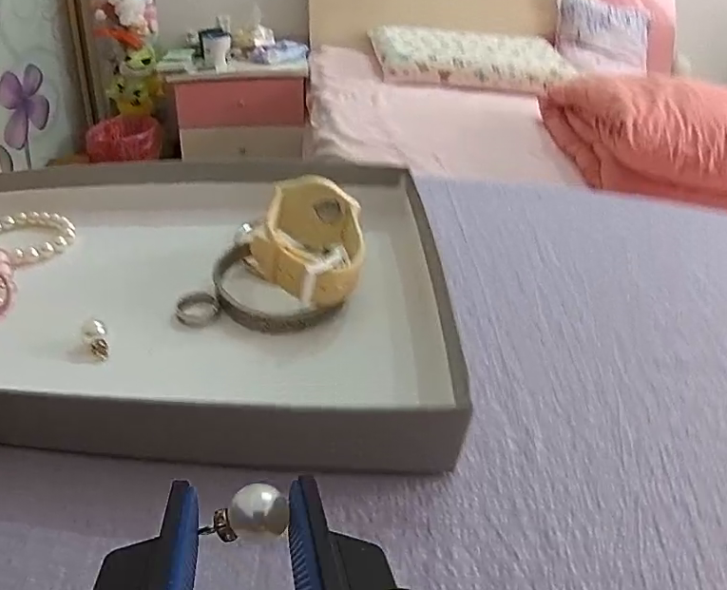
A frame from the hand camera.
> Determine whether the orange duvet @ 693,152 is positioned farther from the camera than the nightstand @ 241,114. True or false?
false
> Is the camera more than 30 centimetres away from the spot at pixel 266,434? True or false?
false
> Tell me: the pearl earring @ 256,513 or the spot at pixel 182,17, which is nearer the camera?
the pearl earring @ 256,513
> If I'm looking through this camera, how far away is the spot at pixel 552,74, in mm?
1713 millimetres
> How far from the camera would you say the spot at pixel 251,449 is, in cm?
19.5 centimetres
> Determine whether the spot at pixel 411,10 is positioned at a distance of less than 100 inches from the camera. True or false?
true
